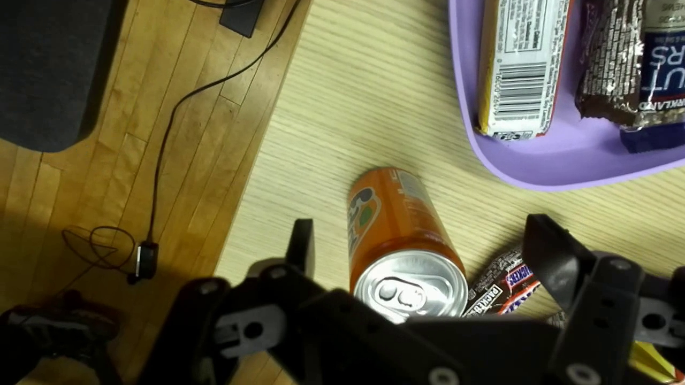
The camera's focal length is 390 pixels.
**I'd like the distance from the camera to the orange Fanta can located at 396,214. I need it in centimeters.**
20.2 centimeters

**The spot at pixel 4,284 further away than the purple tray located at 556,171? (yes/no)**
Yes

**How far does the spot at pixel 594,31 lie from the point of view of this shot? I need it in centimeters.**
21.1 centimeters

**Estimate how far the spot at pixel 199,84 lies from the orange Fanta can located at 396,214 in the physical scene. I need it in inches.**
35.2 inches

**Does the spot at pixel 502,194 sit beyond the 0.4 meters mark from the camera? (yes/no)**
No

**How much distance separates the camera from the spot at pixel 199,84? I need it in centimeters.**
96.1 centimeters

